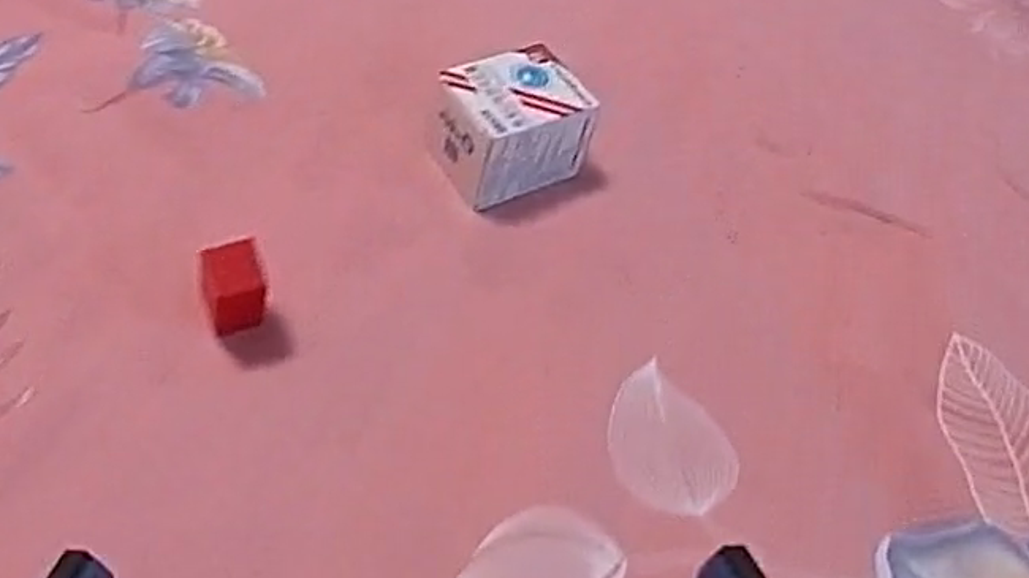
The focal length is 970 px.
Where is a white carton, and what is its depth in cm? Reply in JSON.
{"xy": [518, 125], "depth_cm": 37.5}
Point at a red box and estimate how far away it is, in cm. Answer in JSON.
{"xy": [231, 289], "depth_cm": 33.9}
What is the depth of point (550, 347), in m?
0.363
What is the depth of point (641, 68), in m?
0.465
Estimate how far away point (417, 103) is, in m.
0.437
